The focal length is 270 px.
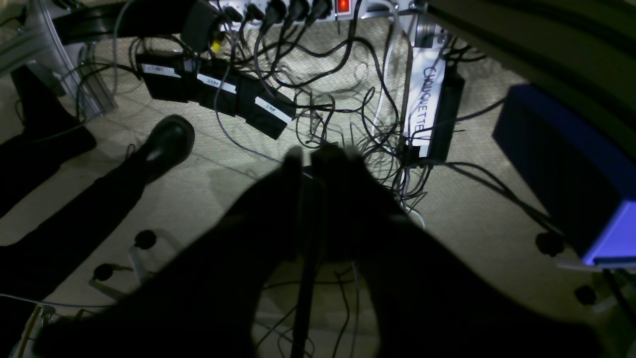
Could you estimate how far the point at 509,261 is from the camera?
1.02 m

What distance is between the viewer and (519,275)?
1058 mm

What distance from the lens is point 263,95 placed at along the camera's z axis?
0.61 metres

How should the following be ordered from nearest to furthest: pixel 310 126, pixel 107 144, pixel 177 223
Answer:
pixel 310 126 < pixel 107 144 < pixel 177 223

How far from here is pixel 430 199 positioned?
881 mm

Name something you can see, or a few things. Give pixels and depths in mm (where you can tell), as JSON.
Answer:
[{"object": "power strip", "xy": [283, 7]}, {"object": "labelled white strip", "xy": [427, 99]}, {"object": "black shoe", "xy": [166, 142], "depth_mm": 750}, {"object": "blue box", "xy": [571, 168]}]

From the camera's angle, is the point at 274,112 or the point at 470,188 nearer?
the point at 274,112

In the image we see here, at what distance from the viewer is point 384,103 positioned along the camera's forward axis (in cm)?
63.2

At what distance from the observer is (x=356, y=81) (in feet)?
2.04

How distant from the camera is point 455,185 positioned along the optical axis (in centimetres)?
84.1

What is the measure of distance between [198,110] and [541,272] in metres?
1.34

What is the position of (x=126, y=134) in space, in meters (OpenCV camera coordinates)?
(-0.593, -0.144, 0.808)

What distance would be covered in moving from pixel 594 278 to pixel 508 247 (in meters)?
0.38

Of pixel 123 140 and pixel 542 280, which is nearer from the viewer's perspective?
pixel 123 140

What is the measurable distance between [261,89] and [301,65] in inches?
4.29

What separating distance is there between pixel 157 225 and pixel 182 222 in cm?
11.9

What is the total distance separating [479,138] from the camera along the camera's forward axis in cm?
73.9

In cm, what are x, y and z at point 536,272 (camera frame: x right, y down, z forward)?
(83.0, 34.9, 103.4)
